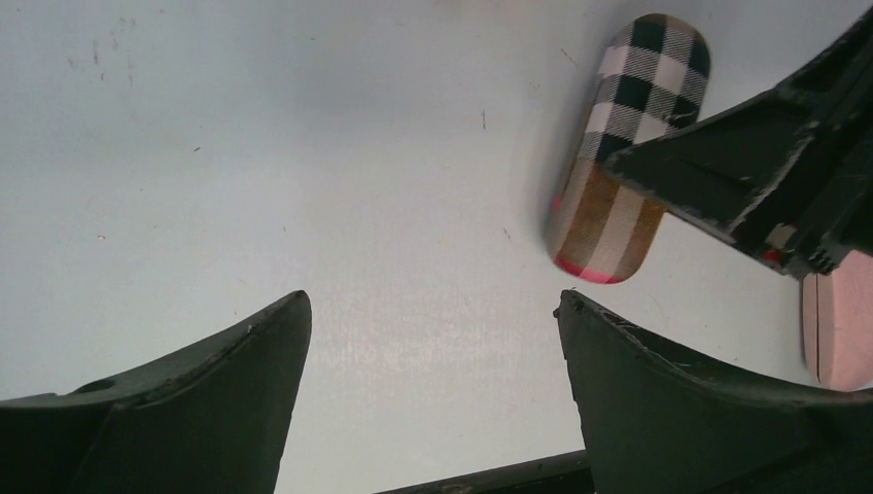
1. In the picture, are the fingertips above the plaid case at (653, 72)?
no
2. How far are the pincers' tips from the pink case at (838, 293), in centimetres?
37.6 cm
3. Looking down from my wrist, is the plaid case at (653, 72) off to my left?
no
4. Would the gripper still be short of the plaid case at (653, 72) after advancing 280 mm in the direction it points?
no
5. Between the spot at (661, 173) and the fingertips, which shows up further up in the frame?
the spot at (661, 173)
